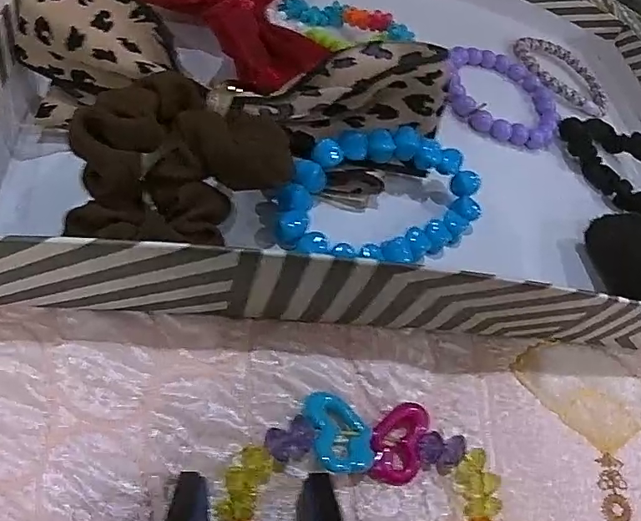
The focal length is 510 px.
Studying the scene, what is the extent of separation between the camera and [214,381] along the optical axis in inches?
4.80

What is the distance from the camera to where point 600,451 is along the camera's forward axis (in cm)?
14.3

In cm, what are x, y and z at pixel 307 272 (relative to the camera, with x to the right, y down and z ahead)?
(-0.3, 0.3, 11.1)

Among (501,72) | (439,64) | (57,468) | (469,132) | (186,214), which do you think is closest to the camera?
(57,468)

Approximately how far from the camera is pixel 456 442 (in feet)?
0.43

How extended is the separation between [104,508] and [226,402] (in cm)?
3.9

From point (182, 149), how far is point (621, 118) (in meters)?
0.26

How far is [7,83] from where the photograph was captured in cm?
13.8

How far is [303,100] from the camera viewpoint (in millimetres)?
151

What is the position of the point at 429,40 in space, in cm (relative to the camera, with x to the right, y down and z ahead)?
(5.6, -11.0, 23.5)

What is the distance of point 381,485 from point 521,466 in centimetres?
4.6

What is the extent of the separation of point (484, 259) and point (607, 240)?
53mm

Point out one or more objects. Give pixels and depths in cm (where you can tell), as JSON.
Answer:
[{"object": "rainbow bead bracelet", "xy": [471, 514]}, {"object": "blue bead bracelet", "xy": [372, 189]}, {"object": "striped box", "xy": [339, 297], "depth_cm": 12.2}]

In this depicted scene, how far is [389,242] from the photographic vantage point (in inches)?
5.99

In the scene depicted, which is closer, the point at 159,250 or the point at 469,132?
the point at 159,250

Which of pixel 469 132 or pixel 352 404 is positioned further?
pixel 469 132

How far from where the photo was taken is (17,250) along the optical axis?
9.5 cm

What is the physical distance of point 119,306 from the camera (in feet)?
0.40
